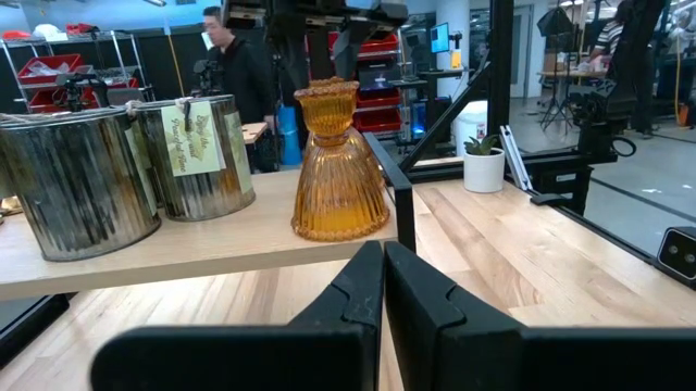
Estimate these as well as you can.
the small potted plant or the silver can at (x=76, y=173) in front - The silver can.
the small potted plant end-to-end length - 4 inches.
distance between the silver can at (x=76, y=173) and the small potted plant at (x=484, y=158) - 24 inches.
